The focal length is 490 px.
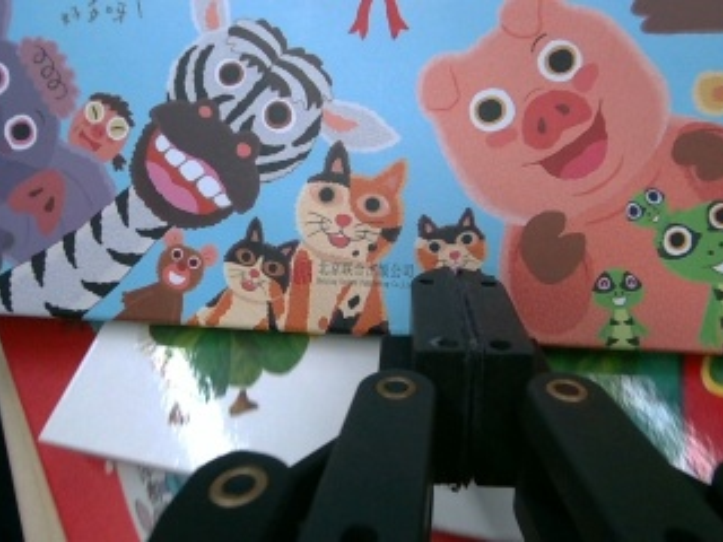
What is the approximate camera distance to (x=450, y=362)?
0.223ft

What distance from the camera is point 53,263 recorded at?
4.91 inches

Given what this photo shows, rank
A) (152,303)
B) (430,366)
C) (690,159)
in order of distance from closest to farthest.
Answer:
1. (430,366)
2. (690,159)
3. (152,303)

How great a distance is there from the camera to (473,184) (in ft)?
0.334

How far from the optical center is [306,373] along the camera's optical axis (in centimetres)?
12.8

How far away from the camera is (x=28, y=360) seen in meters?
0.150

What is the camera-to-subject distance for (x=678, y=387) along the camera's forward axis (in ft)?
0.342

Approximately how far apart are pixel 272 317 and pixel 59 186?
6.2cm

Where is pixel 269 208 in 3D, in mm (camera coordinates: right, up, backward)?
(-20, 14, -111)

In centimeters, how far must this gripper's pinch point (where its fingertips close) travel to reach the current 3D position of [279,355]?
5.0

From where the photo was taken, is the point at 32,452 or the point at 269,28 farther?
the point at 32,452

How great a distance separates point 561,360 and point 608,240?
2.9 cm

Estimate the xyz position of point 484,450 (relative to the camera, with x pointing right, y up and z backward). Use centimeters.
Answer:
(1.8, -2.6, -6.9)

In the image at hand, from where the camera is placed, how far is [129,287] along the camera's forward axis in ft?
0.393

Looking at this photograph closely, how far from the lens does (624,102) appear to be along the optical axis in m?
0.096

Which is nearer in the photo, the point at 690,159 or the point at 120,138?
the point at 690,159

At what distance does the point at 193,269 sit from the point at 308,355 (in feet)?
0.119

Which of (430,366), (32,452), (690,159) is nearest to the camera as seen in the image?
(430,366)

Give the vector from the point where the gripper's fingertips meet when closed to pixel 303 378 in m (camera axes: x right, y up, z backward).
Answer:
(-0.033, -0.021, -0.016)

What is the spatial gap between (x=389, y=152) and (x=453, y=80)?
0.020m

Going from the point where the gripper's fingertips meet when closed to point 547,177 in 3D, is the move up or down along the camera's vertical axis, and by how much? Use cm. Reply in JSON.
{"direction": "up", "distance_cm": 2.6}

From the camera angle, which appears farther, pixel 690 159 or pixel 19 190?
pixel 19 190

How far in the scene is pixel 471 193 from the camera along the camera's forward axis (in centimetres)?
10.2

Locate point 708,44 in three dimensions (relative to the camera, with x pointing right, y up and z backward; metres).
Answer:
(0.070, 0.046, -0.093)

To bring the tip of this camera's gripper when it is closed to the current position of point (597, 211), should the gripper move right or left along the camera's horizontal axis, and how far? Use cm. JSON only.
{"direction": "right", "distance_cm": 3.0}

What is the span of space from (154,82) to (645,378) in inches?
5.10
